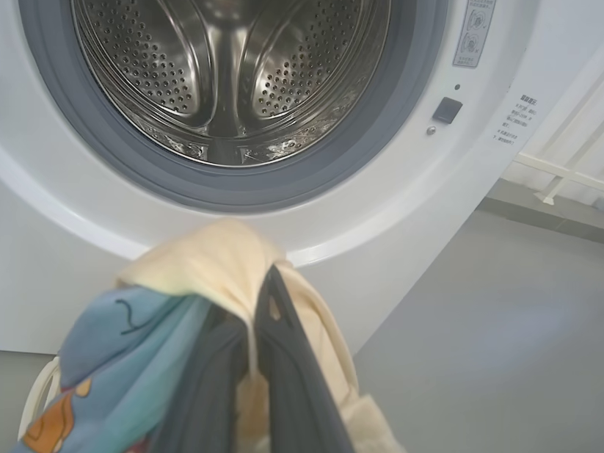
**Tell me how far into the scene the spot at (462, 51) sits, measured from the camera. Report lengths in mm. Roughly is fine. Return JSON.**
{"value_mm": 310}

**Tell me how far into the scene the spot at (393, 64) sits, measured from the camera. Report lengths in mm. Roughly is fine. Return JSON.**
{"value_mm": 320}

**Tell me how far into the scene the spot at (548, 244) sits, measured from the camera. Report lengths in mm. Roughly is fine. Return JSON.**
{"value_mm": 1385}

**Tell me how far into the scene the spot at (406, 144) sits, measured from the camera. Report lengths in mm. Roughly is fine. Return JSON.**
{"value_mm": 360}

